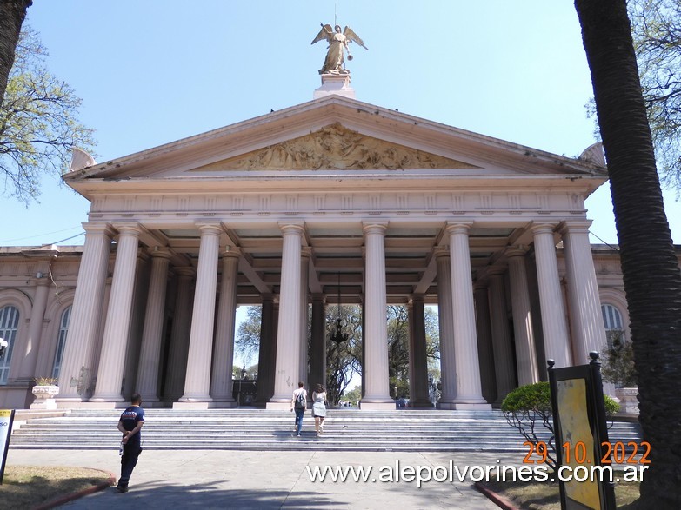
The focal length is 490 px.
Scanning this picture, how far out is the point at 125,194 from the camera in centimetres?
1964

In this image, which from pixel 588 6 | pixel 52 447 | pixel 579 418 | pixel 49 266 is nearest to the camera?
pixel 579 418

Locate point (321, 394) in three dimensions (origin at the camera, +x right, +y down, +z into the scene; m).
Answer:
(-0.55, 3.99, 14.02)

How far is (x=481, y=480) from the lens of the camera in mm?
8039

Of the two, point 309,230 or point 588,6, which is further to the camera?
point 309,230

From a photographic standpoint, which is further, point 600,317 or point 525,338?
point 525,338

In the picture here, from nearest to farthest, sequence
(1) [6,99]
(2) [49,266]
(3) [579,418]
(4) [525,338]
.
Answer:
(3) [579,418], (1) [6,99], (4) [525,338], (2) [49,266]

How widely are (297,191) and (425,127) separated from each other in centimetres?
565

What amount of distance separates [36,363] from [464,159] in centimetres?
2315

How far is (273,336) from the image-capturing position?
93.8 feet

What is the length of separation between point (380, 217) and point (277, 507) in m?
13.6

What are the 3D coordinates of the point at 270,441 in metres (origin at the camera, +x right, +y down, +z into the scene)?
(-1.90, 5.03, 13.15)

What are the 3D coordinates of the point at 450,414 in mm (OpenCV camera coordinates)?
(3554, 5149, 15719)

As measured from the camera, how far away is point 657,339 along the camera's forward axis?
5.73 m

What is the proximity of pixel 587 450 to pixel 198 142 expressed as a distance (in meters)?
18.0

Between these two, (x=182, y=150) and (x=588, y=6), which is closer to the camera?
(x=588, y=6)

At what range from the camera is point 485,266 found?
25547 millimetres

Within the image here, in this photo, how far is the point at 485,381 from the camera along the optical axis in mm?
25156

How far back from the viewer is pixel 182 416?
15.7 metres

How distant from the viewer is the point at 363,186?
1916 centimetres

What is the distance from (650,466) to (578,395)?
150 centimetres

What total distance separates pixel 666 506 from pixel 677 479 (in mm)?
306

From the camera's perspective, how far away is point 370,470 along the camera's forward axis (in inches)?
370
